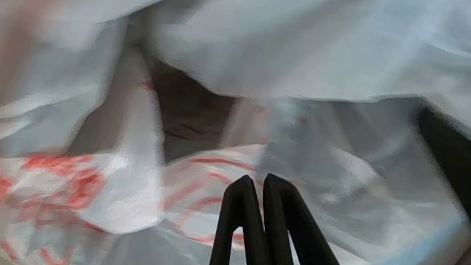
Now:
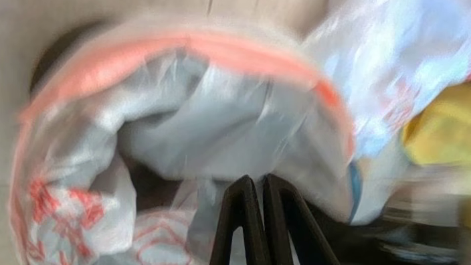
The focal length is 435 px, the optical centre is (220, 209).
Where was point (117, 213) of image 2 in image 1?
[129, 174]
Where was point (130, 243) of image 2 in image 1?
[159, 216]
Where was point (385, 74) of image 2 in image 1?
out of view
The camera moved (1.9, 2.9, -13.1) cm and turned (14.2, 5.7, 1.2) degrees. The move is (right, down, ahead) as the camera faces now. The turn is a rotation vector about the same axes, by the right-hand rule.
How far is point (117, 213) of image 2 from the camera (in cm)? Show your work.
Match in image 1: (129, 174)
Lens distortion: small
With the camera's turn undone = (129, 174) rotated by (-14.2, -5.7, -1.2) degrees = (82, 286)
Shift in y = 286 - 213 = 73 px
Pixels from centre = 286 - 209 = 77 px
Depth = (focal length * move down - pixels from centre * move ahead) / shift = (435 * 2.9 - 77 * (-13.1)) / 73 = (1261.5 - (-1008.7)) / 73 = 2270.2 / 73 = 31.1 cm
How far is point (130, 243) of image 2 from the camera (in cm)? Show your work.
Match in image 1: (159, 216)
Lens distortion: small
With the camera's turn undone = (159, 216) rotated by (-14.2, -5.7, -1.2) degrees = (112, 330)
Shift in y = 330 - 243 = 87 px
Pixels from centre = 330 - 209 = 121 px
Depth = (focal length * move down - pixels from centre * move ahead) / shift = (435 * 2.9 - 121 * (-13.1)) / 87 = (1261.5 - (-1585.1)) / 87 = 2846.6 / 87 = 32.7 cm
